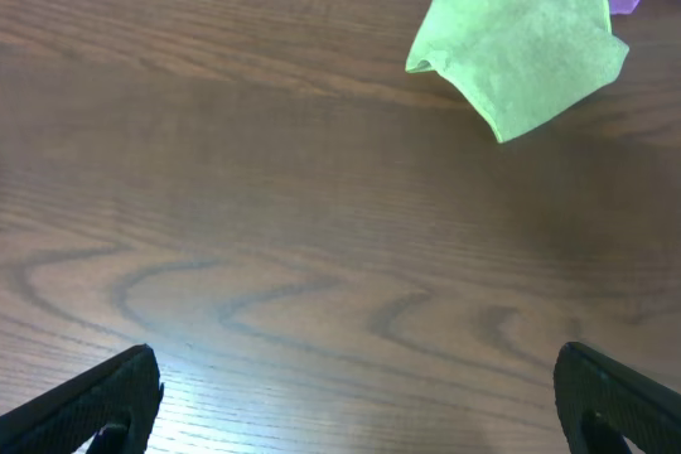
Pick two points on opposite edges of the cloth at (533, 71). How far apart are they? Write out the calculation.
Physical size ≈ 19.7 cm
Opposite edges: (407, 71), (618, 71)
Size in pixels = 618 - 407 = 211 px
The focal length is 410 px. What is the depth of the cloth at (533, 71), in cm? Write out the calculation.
Depth = focal length × physical size / size in pixels = 410 × 19.7 / 211 = 38.3 cm
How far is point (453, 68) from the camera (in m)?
0.368
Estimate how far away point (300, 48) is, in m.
0.420
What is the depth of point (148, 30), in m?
0.423
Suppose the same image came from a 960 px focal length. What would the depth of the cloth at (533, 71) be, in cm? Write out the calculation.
Depth = focal length × physical size / size in pixels = 960 × 19.7 / 211 = 89.6 cm
